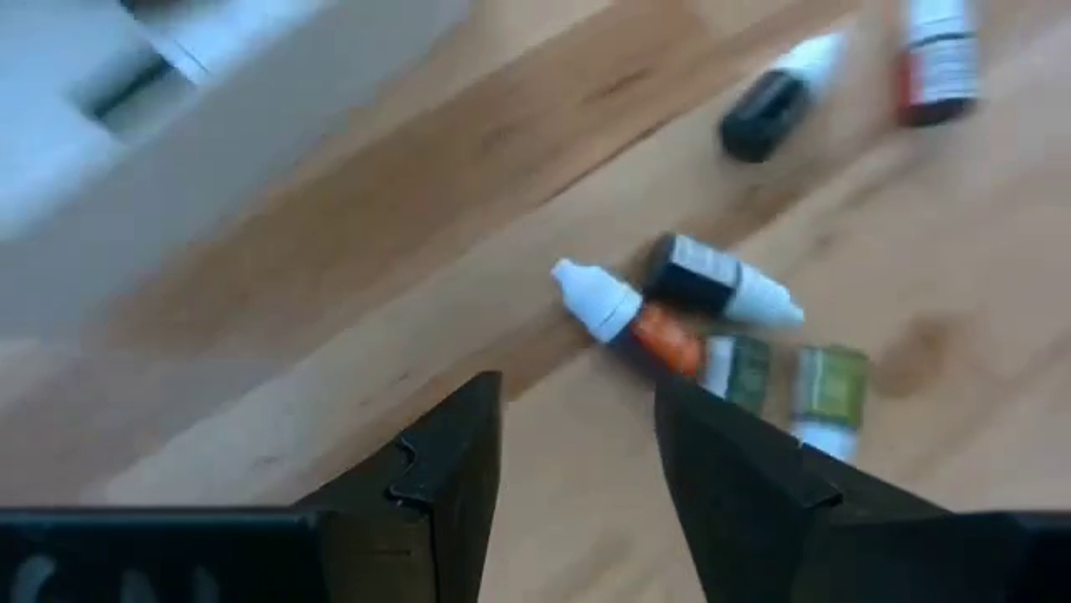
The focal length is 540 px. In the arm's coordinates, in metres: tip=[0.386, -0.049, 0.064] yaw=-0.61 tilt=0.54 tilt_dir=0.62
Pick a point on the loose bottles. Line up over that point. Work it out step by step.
Loose bottles: at (747, 372)
Where the gripper would land: (536, 397)
Gap right in the picture ≈ 0.058 m
Gap up in the picture ≈ 0.008 m
Picture right, in the arm's axes = (cos(yaw), sin(yaw)) = (cos(-0.61), sin(-0.61)) = (0.820, -0.573)
Picture up, in the arm's axes = (-sin(yaw), cos(yaw)) = (0.573, 0.820)
Move = gap right · picture right + gap up · picture up = 0.058 · (0.820, -0.573) + 0.008 · (0.573, 0.820) = (0.052, -0.027) m
Goal = tip + move = (0.386, -0.049) + (0.052, -0.027) = (0.438, -0.076) m
Distance to move = √(0.052² + (-0.027)²) = 0.059 m
Already lined up (within 0.02 m)? 0.059 ≥ 0.02, so no
